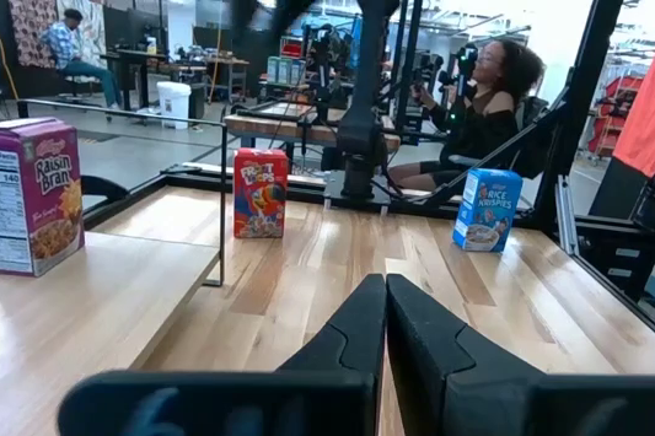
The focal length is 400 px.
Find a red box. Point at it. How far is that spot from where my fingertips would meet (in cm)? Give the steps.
Where the fingertips would meet: at (389, 293), depth ≈ 11.0 cm
Red box: at (258, 165), depth ≈ 54.7 cm
Forward = object depth - fingertip depth = 54.7 - 11.0 = 43.7 cm
Right of the fingertips ≈ -13.9 cm
Down from the fingertips ≈ -10.0 cm
Distance = √(forward² + right² + down²) = √(43.7² + (-13.9)² + (-10.0)²) = 46.9 cm
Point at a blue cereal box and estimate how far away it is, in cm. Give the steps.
Position in the image: (493, 186)
Edges: (477, 250), (497, 170)
Span in the image = √((497 - 477)² + (250 - 170)²) = 82 px
Physical span ≈ 12.9 cm
Depth = focal length · physical span / span in the image = 400 · 12.9 / 82 = 62.9 cm
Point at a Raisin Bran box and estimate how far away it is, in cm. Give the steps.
Position in the image: (21, 151)
Edges: (17, 119), (43, 273)
Span in the image = √((43 - 17)² + (273 - 119)²) = 156 px
Physical span ≈ 13.2 cm
Depth = focal length · physical span / span in the image = 400 · 13.2 / 156 = 33.8 cm
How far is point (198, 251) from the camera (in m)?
0.430
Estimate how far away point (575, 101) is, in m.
0.691
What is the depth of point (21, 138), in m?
0.307
